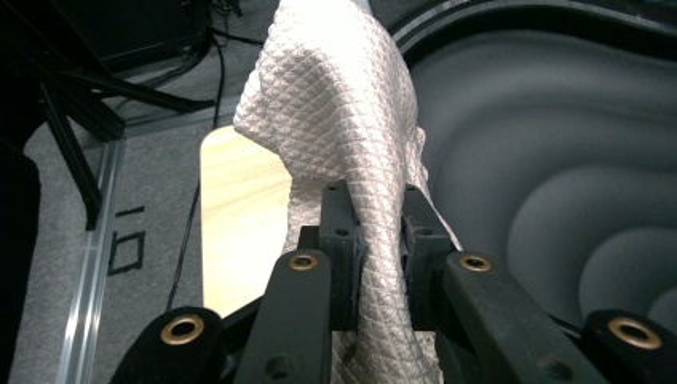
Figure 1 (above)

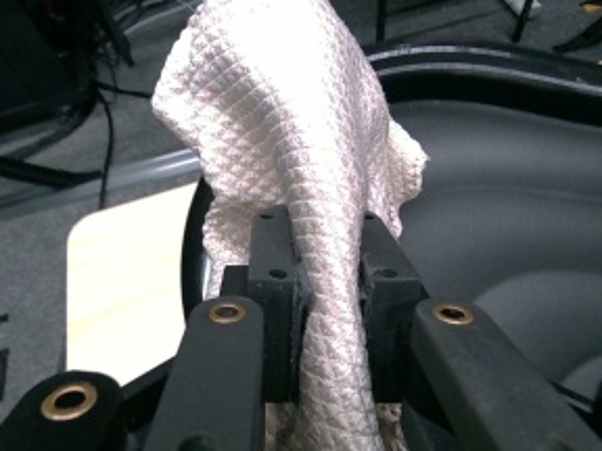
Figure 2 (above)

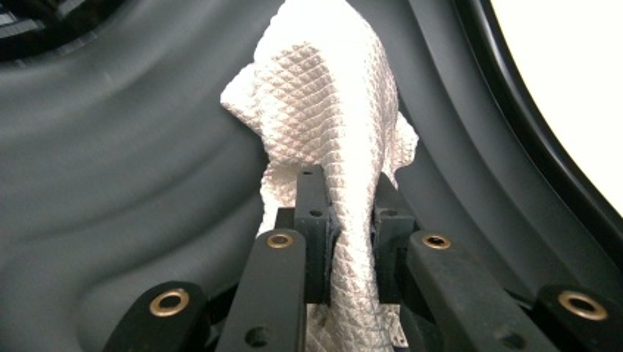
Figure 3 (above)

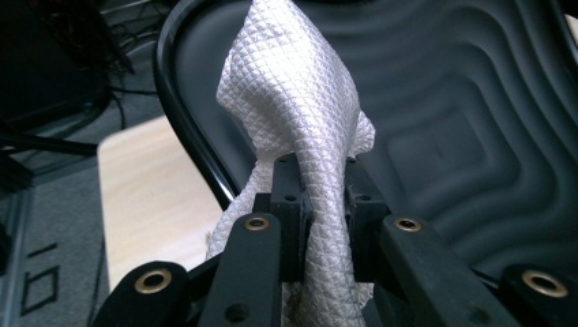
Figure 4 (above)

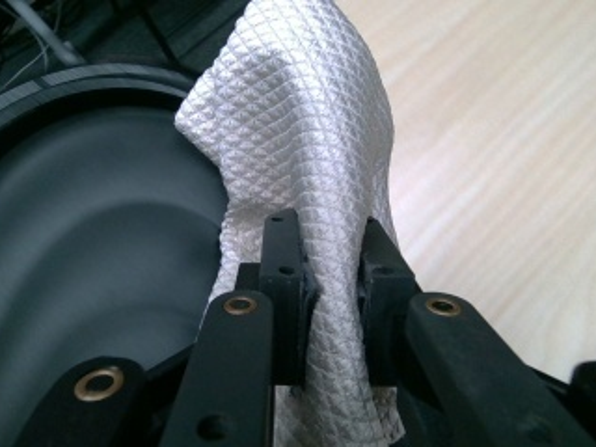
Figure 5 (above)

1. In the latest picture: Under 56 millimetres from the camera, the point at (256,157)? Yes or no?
no
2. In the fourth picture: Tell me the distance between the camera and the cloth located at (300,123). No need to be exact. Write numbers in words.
ninety-one millimetres
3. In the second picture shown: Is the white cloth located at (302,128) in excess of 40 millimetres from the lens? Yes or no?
yes
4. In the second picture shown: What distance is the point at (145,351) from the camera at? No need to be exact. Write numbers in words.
three hundred nineteen millimetres
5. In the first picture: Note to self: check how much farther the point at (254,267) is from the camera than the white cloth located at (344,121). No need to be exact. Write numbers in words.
two hundred twenty-seven millimetres
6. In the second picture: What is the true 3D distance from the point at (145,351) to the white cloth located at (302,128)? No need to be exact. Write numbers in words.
two hundred seventy-five millimetres
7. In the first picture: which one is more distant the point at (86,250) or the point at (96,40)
the point at (96,40)
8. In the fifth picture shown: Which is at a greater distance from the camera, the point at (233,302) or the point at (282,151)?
the point at (282,151)
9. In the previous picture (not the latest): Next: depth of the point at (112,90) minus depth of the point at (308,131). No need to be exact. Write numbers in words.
one thousand three hundred sixty-five millimetres
